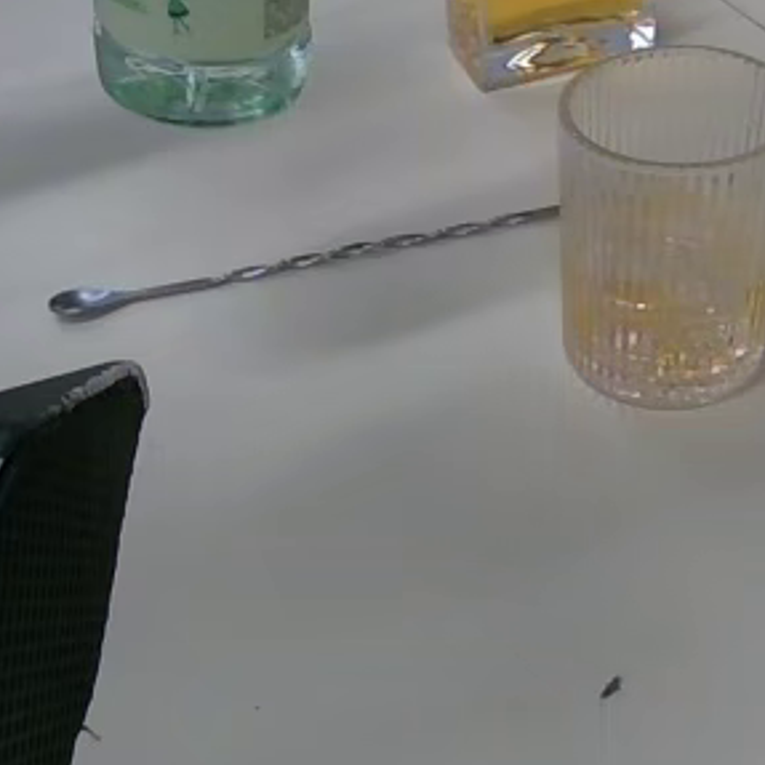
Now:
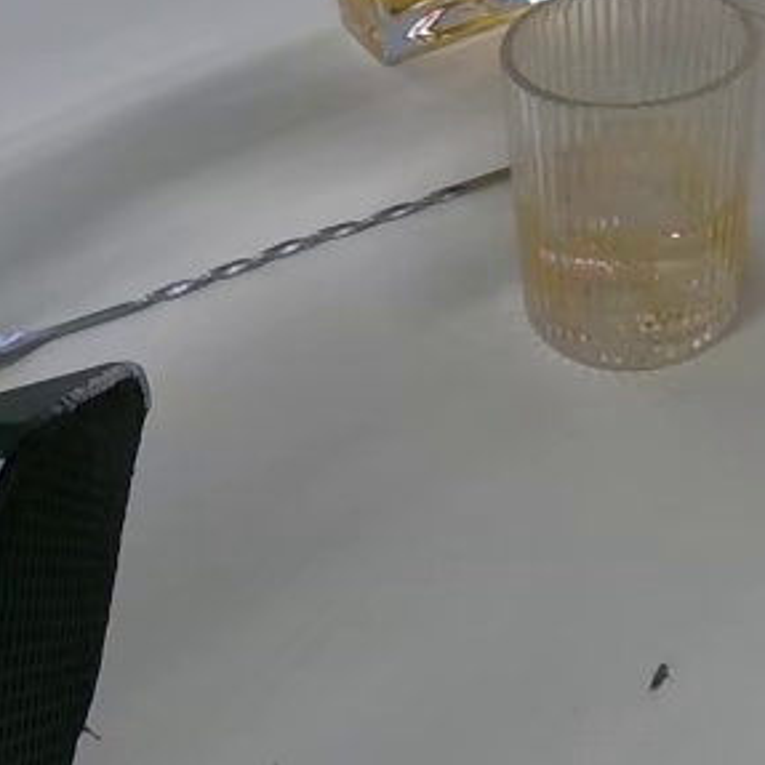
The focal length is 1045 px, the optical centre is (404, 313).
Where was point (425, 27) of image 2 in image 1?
[525, 59]
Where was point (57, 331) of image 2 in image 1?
[140, 295]
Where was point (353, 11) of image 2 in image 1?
[458, 36]
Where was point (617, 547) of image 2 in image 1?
[598, 566]
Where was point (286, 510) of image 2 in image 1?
[310, 485]
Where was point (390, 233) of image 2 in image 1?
[451, 250]
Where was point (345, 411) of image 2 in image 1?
[379, 406]
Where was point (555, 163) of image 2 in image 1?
[597, 207]
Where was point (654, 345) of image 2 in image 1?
[673, 388]
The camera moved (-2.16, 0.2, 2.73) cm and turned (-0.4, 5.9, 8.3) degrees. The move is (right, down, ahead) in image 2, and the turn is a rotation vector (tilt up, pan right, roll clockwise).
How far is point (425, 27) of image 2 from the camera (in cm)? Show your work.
Same point in image 1: (525, 59)
Lens distortion: small
Without the rotation = (525, 59) rotated by (0.4, -5.9, -8.3) degrees = (379, 46)
Parallax in x = 379 - 425 = -46 px
Pixels from centre = 379 - 404 = -25 px
Depth = (focal length × move right - pixels from centre × move ahead) / parallax = (1045 × (-2.16) - (-25) × 2.73) / (-46) = (-2257.2 - (-68.25)) / (-46) = -2188.95 / (-46) = 47.6 cm
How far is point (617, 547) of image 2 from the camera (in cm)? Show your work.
Same point in image 1: (598, 566)
Lens distortion: small
Without the rotation = (598, 566) rotated by (0.4, -5.9, -8.3) degrees = (522, 532)
Parallax in x = 522 - 617 = -95 px
Pixels from centre = 522 - 404 = 118 px
Depth = (focal length × move right - pixels from centre × move ahead) / parallax = (1045 × (-2.16) - 118 × 2.73) / (-95) = (-2257.2 - 322.14) / (-95) = -2579.34 / (-95) = 27.2 cm
